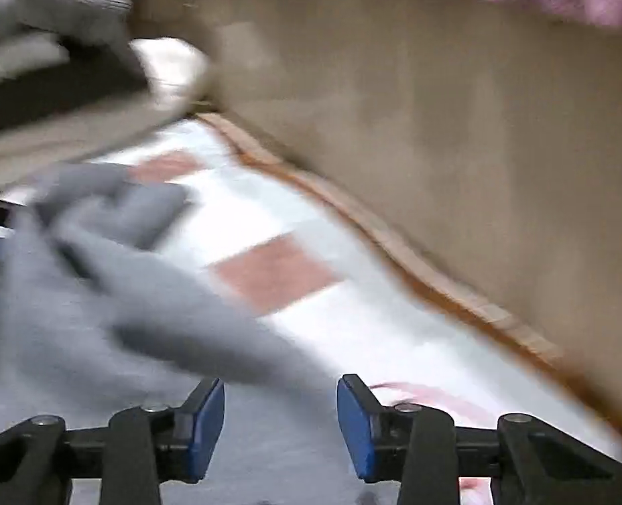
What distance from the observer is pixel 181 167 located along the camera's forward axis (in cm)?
43.9

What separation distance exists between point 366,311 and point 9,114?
0.418 m

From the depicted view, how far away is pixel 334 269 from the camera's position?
29.2 cm

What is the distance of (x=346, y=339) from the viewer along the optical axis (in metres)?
0.252

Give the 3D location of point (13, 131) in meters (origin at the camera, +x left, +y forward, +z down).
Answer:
(0.310, 0.439, -0.130)

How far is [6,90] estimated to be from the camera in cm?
41.7

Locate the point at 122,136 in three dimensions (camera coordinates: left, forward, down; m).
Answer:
(0.209, 0.513, -0.132)

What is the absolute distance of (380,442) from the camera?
92 millimetres

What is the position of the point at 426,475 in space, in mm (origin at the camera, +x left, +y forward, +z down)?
(-18, 68, 34)

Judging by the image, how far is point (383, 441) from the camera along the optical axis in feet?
0.301

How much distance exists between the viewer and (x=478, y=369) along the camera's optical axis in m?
0.226

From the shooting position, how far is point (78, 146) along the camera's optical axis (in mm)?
491

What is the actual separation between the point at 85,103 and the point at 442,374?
0.449 meters

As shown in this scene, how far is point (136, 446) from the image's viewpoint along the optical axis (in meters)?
0.075
